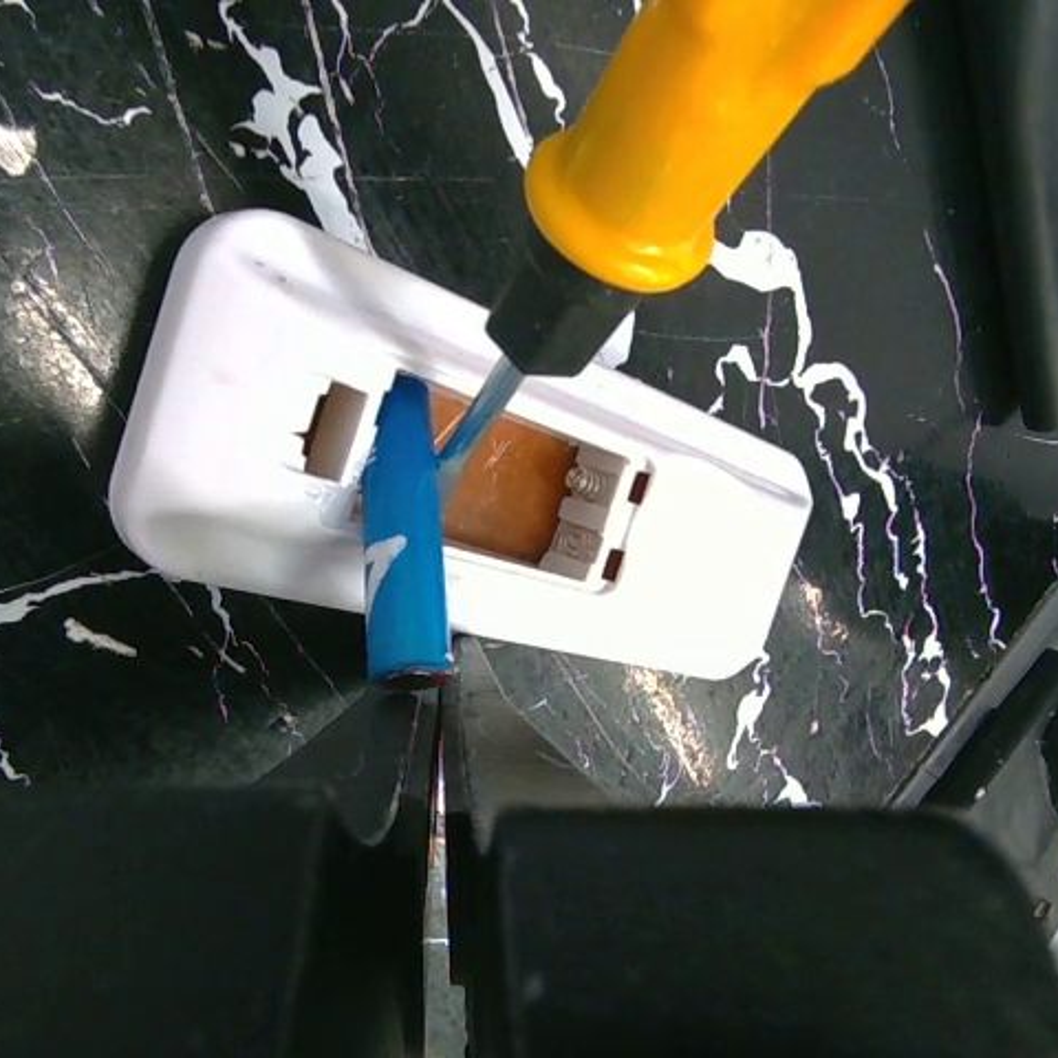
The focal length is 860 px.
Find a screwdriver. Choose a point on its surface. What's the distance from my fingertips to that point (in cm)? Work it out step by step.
Where the fingertips would meet: at (437, 648), depth ≈ 14.9 cm
Screwdriver: at (706, 78), depth ≈ 6.5 cm
Forward = object depth - fingertip depth = 6.5 - 14.9 = -8.4 cm
Right of the fingertips ≈ 2.2 cm
Down from the fingertips ≈ -5.4 cm
Total distance = √(forward² + right² + down²) = √((-8.4)² + 2.2² + (-5.4)²) = 10.2 cm
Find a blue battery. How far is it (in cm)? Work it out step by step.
Pixel: (404, 552)
Opposite edges: (391, 389), (412, 688)
Span in the image = √((412 - 391)² + (688 - 389)²) = 300 px
True span ≈ 4.2 cm
Depth = focal length × true span / span in the image = 860 × 4.2 / 300 = 12.0 cm
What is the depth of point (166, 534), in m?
0.12
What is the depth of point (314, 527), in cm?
12.2
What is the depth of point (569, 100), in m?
0.14
